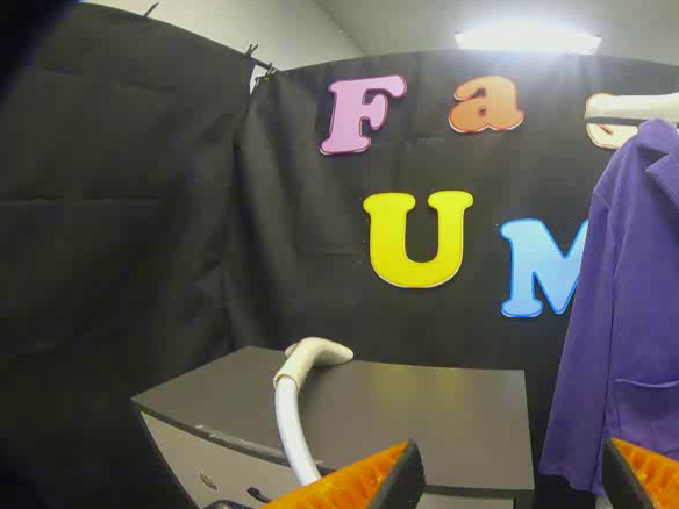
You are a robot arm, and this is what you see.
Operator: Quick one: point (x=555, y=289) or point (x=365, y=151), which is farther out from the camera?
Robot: point (x=365, y=151)
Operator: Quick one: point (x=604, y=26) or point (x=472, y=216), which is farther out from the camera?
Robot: point (x=604, y=26)
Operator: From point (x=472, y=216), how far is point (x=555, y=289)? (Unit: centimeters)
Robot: 33.4
